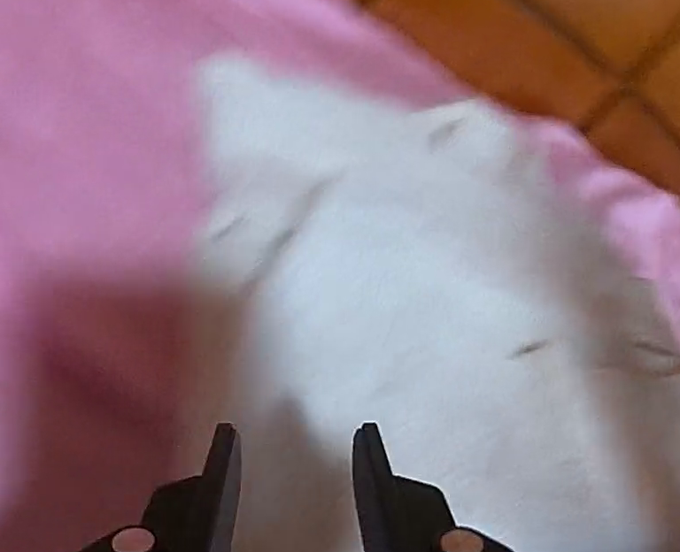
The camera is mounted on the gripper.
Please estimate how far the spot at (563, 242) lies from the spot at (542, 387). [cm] 15.1 cm.
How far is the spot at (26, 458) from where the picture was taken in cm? 13.7 cm.
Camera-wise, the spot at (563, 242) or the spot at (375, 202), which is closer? The spot at (375, 202).
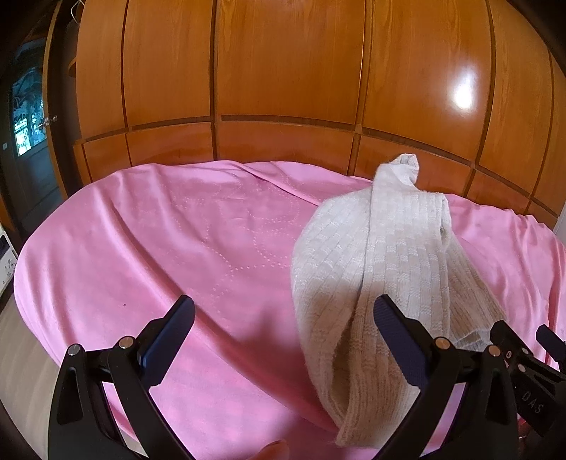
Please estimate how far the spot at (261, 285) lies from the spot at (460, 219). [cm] 48.6 cm.
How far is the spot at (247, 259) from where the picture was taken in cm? 30.4 cm.
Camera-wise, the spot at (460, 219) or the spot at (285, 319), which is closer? The spot at (285, 319).
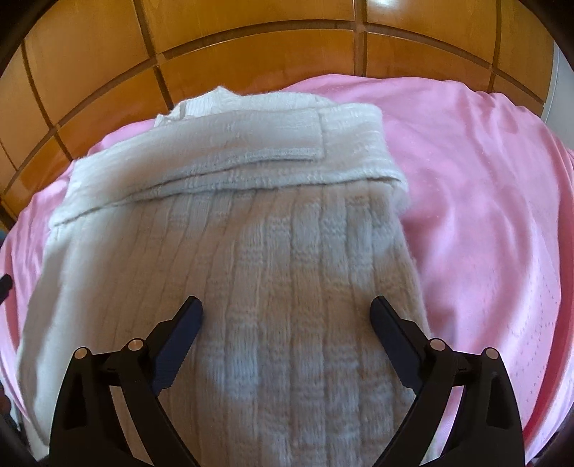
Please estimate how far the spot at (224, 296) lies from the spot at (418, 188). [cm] 17.3 cm.
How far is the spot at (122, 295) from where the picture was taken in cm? 12.3 cm.
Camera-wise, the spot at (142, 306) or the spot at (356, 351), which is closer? The spot at (356, 351).
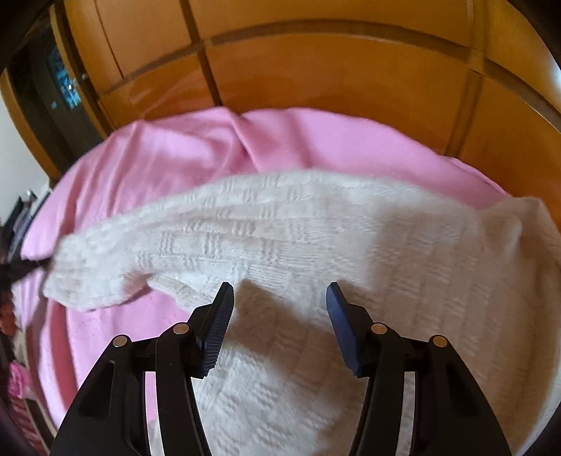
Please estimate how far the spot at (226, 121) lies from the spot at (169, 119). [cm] 19.7 cm.
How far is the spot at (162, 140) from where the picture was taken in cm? 29.0 cm.
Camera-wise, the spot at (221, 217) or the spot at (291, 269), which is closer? The spot at (291, 269).
